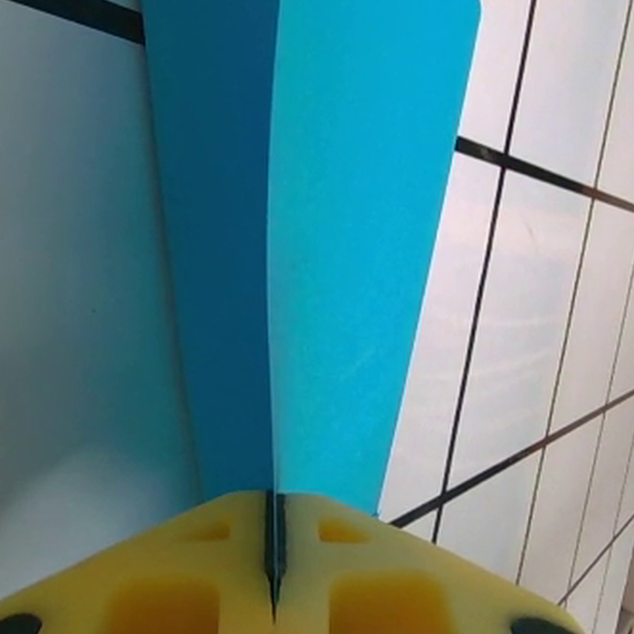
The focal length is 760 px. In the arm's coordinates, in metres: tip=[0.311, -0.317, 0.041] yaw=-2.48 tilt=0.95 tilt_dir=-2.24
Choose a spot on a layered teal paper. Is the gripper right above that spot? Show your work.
Layered teal paper: pixel (359, 125)
Where the gripper would land: (105, 454)
Error right in the picture ≈ 0.049 m
Error up in the picture ≈ 0.045 m
Picture right, in the arm's axes = (cos(yaw), sin(yaw)) = (cos(-2.48), sin(-2.48)) = (-0.789, -0.614)
Picture up, in the arm's axes = (-sin(yaw), cos(yaw)) = (0.614, -0.789)
Move = error right × picture right + error up × picture up = 0.049 × (-0.789, -0.614) + 0.045 × (0.614, -0.789) = (-0.011, -0.066) m
Target = tip + move = (0.311, -0.317) + (-0.011, -0.066) = (0.300, -0.383) m
Distance to move = √((-0.011)² + (-0.066)²) = 0.067 m
Lined up (within 0.02 m)? 0.067 ≥ 0.02, so no
